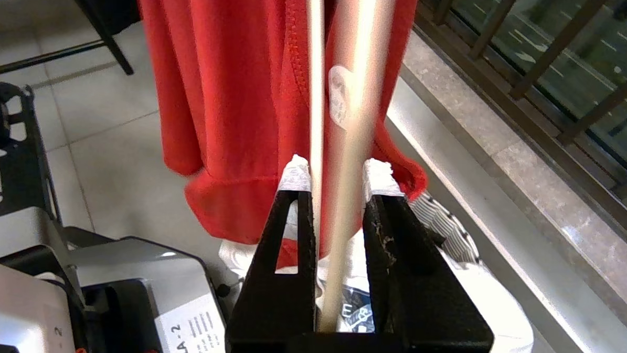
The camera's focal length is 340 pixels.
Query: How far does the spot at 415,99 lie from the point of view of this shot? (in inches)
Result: 33.8
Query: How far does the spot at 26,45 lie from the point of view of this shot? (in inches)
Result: 44.8
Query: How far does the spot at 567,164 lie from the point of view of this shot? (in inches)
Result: 25.8
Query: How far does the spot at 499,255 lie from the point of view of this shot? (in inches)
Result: 32.9
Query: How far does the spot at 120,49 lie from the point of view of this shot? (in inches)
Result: 41.7
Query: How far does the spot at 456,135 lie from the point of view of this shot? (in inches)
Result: 30.3
